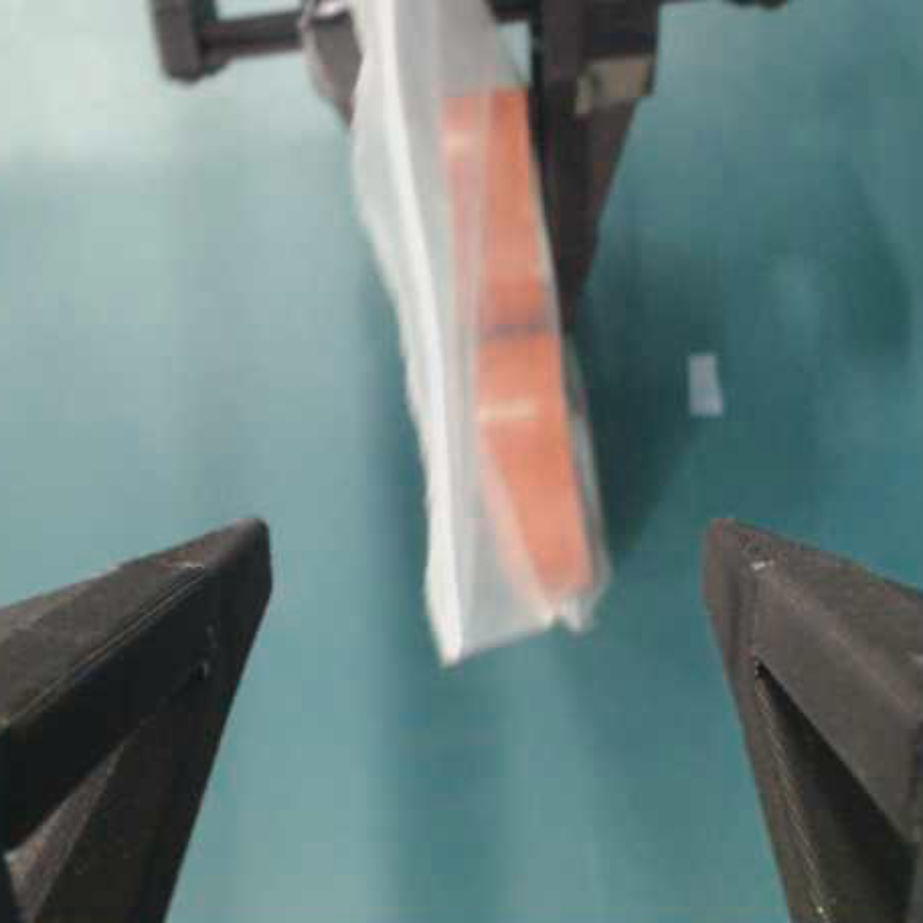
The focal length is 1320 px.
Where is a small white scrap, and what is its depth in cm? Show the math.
Position in the image: (705, 387)
Edges: (705, 353), (705, 417)
Span in the image = 417 - 353 = 64 px
Actual span: about 2.0 cm
Depth = focal length * actual span / span in the image = 1320 * 2.0 / 64 = 41.2 cm
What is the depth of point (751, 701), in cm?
13.5
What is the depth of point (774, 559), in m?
0.129
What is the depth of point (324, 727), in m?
0.389
